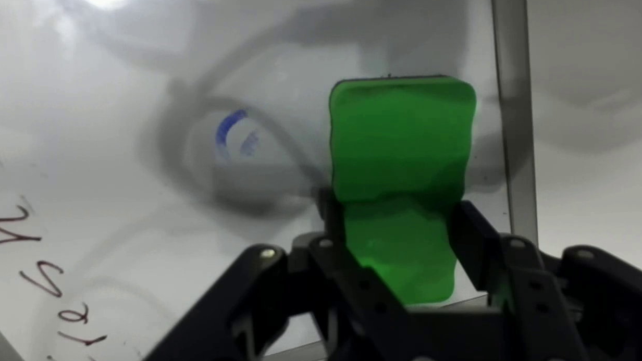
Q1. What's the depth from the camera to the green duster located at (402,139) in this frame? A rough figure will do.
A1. 0.15m.

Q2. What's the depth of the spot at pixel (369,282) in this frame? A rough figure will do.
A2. 0.10m.

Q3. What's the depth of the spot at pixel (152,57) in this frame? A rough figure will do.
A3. 0.15m.

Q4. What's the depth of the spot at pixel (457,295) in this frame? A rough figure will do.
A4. 0.21m.

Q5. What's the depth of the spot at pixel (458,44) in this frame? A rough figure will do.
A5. 0.15m.

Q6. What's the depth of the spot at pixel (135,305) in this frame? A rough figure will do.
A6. 0.19m.

